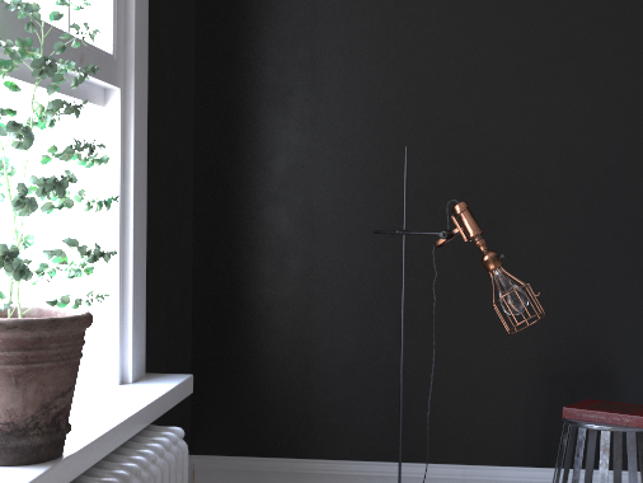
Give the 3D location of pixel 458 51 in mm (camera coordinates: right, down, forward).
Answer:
(633, -880, 5241)

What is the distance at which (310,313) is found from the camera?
534cm

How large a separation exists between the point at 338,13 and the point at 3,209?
2.07 metres

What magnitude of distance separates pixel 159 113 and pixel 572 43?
1.93 metres

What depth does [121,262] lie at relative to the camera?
3776mm

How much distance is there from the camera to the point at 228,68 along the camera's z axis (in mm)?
5350

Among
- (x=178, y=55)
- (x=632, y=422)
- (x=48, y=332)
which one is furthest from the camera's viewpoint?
(x=178, y=55)

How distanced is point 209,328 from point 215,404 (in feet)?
1.21

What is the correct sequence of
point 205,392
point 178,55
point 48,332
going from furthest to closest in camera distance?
point 205,392 > point 178,55 > point 48,332

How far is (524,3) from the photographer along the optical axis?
5.20 m

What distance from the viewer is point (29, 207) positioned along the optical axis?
8.12 ft

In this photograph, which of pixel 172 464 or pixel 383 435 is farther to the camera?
pixel 383 435

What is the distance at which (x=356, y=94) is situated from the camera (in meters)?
5.29

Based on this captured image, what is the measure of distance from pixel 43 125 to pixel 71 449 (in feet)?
2.60

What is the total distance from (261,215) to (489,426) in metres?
1.47

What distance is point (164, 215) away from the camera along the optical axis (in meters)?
4.83

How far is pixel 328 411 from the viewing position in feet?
17.5

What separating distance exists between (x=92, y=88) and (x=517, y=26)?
7.70ft

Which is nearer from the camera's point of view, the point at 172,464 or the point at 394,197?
the point at 172,464

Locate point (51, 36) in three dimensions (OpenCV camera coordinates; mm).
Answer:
(-730, -555, 3065)

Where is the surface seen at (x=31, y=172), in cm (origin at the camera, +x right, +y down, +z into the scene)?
(-99, -24, 387)

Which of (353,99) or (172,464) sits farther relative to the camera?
(353,99)

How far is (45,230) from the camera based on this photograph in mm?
3868
